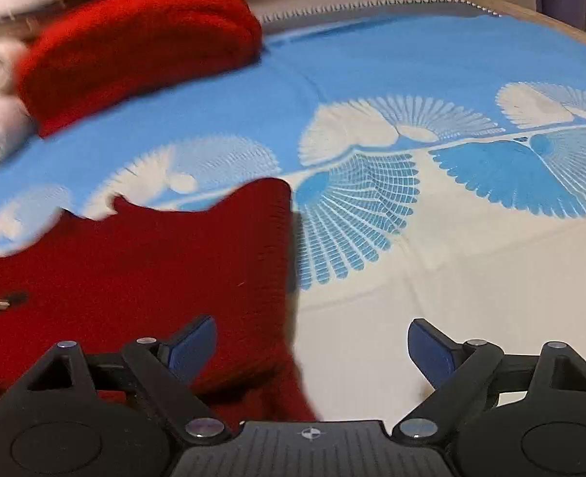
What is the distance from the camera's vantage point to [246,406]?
19.1cm

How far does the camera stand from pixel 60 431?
0.164 feet

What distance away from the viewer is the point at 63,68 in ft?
2.015

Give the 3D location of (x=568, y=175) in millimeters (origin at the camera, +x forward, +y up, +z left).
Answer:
(294, 67, -285)

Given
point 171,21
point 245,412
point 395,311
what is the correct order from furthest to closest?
point 171,21 → point 395,311 → point 245,412

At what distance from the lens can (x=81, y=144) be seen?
618 mm

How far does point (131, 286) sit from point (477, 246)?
0.279 metres

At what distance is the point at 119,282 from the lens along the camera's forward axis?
0.279 m

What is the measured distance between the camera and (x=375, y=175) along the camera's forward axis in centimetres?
35.3

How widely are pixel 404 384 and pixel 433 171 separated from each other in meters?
0.221

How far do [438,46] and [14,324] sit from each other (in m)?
0.821

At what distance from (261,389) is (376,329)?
0.086m

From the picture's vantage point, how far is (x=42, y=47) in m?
0.576

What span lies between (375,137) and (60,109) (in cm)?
73.8

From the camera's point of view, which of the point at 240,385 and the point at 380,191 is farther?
the point at 380,191

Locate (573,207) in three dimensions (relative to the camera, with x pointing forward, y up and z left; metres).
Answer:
(0.263, 0.029, -0.259)

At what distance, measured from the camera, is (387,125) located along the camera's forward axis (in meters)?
0.419

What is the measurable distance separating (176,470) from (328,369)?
183 mm

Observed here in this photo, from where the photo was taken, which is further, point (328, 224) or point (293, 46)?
point (293, 46)

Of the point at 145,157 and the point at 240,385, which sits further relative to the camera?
the point at 145,157

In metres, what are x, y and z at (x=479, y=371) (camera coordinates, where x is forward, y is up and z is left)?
(0.074, -0.032, -0.044)

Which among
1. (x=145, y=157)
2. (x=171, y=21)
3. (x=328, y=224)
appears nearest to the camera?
(x=328, y=224)

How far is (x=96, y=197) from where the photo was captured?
44.9 cm
